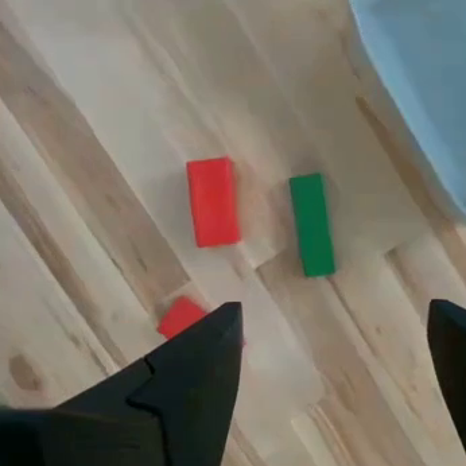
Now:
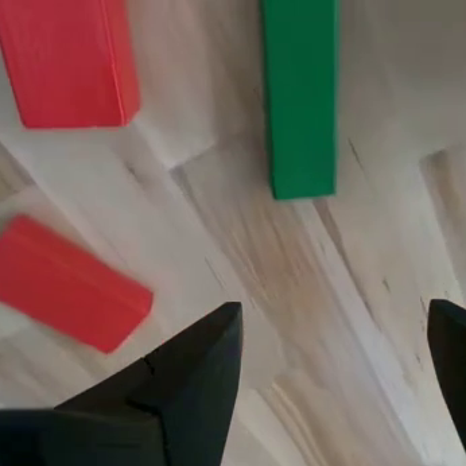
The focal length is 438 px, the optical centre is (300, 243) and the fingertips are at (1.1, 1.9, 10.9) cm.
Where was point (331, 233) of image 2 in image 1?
[341, 299]
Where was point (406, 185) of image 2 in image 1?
[377, 269]
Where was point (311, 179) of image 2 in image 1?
[323, 264]
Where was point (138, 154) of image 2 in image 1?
[239, 262]
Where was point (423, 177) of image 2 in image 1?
[386, 263]
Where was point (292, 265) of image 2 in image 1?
[320, 320]
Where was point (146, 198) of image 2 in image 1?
[242, 284]
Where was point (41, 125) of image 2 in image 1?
[203, 245]
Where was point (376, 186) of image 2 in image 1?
[360, 270]
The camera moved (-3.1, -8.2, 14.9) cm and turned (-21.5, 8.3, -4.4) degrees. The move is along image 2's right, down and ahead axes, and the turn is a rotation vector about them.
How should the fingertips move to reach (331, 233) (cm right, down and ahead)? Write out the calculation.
Match in image 1: (341, 299)
Lens distortion: small
With the camera's turn undone = (341, 299) rotated by (21.5, -8.3, 4.4) degrees = (279, 133)
Shift in y = 133 − 233 = -100 px
Pixels from centre = 133 − 243 = -110 px
Depth = (focal length × move down − pixels from centre × move ahead) / shift = (438 × (-8.2) − (-110) × 14.9) / (-100) = (-3591.6 − (-1639)) / (-100) = -1952.6 / (-100) = 19.5 cm
Right of the camera = (x − centre x) × depth / focal length = (331 − 300) × 19.5 / 438 = 1.4 cm
Down from the camera = (y − centre y) × depth / focal length = (233 − 243) × 19.5 / 438 = -0.4 cm
Offset = (right, down, depth) − fingertips = (1.4, -0.4, 19.5) − (1.1, 1.9, 10.9) = (0.3, -2.3, 8.6) cm
Is that point where the fingertips would close? no
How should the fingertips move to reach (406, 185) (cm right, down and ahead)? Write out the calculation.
Match in image 1: (377, 269)
Lens distortion: small
With the camera's turn undone = (377, 269) rotated by (21.5, -8.3, 4.4) degrees = (318, 104)
Shift in x = 318 − 406 = -88 px
Pixels from centre = 318 − 300 = 18 px
Depth = (focal length × move right − pixels from centre × move ahead) / shift = (438 × (-3.1) − 18 × 14.9) / (-88) = (-1357.8 − 268.2) / (-88) = -1626 / (-88) = 18.5 cm
Right of the camera = (x − centre x) × depth / focal length = (406 − 300) × 18.5 / 438 = 4.5 cm
Down from the camera = (y − centre y) × depth / focal length = (185 − 243) × 18.5 / 438 = -2.4 cm
Offset = (right, down, depth) − fingertips = (4.5, -2.4, 18.5) − (1.1, 1.9, 10.9) = (3.4, -4.3, 7.6) cm
Is that point where the fingertips would close? no
